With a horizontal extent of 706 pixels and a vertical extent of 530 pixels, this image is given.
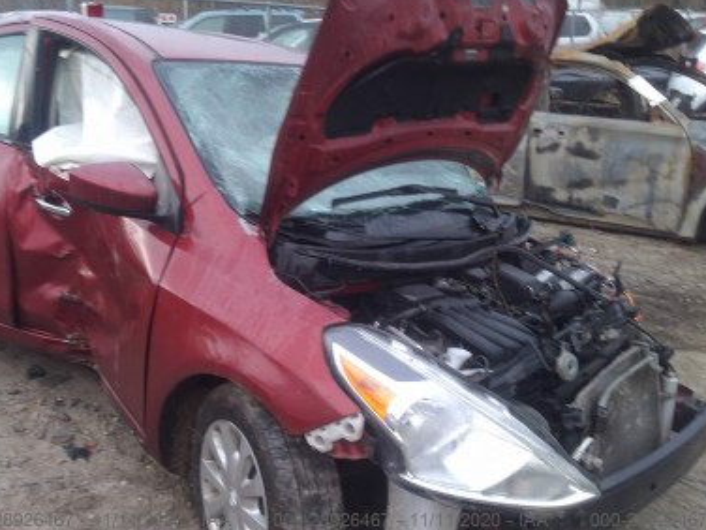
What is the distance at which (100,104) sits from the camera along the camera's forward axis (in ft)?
11.2

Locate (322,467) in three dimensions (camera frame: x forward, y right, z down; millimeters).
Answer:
(2564, -91, 590)

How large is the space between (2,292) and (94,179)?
46.5 inches

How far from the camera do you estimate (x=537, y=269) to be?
3.38 meters

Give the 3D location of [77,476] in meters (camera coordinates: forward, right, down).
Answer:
(3.48, -1.12, 0.86)

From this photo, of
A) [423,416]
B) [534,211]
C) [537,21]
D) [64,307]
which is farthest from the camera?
[534,211]

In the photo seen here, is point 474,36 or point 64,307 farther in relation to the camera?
point 64,307

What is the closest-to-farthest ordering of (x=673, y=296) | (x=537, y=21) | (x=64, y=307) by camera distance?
1. (x=537, y=21)
2. (x=64, y=307)
3. (x=673, y=296)

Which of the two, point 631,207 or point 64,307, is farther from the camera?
point 631,207

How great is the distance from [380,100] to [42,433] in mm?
2188

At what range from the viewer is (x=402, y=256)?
293 cm

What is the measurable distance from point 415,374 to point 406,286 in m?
0.59

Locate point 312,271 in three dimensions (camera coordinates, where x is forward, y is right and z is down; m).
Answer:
(2.77, -0.13, 0.02)

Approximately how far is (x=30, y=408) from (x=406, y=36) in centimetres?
258

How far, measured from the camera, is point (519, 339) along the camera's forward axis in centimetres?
288

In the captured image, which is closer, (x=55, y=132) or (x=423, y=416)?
(x=423, y=416)

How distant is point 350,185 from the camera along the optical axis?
3.33m

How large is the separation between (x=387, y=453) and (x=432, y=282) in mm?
871

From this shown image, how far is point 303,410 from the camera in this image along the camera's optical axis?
8.00ft

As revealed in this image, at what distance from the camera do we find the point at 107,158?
311cm

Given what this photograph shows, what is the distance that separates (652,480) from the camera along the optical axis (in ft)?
9.14

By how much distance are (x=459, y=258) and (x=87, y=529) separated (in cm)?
166

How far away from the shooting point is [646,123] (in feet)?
24.2
